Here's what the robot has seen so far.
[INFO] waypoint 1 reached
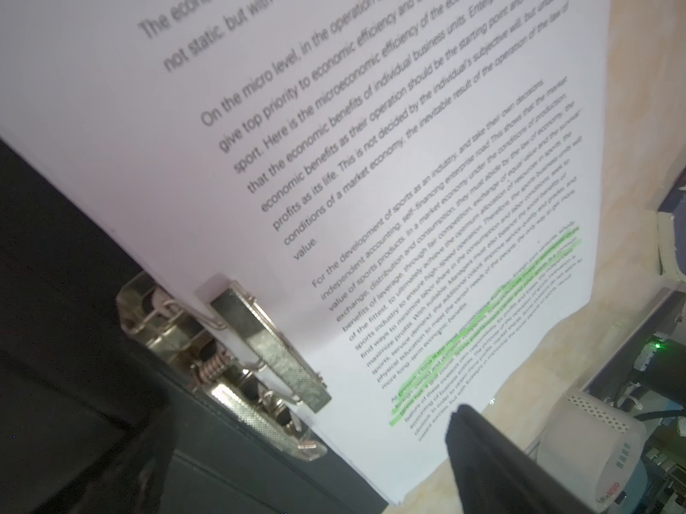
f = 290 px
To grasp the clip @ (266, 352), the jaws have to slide left.
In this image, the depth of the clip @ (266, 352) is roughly 10.2 centimetres.
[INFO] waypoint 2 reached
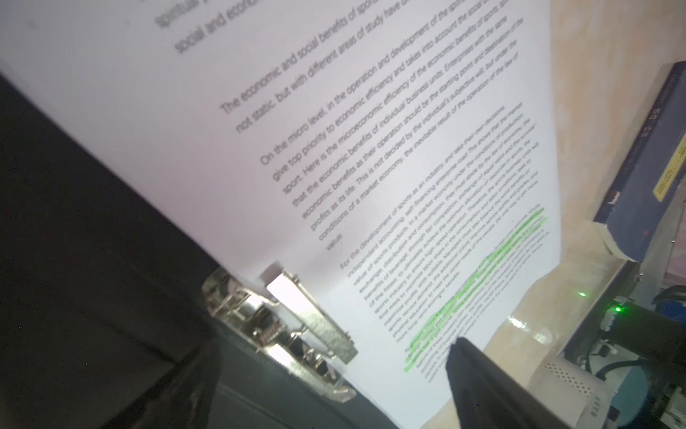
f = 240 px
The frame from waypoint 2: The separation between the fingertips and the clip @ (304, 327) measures 2.8 centimetres.
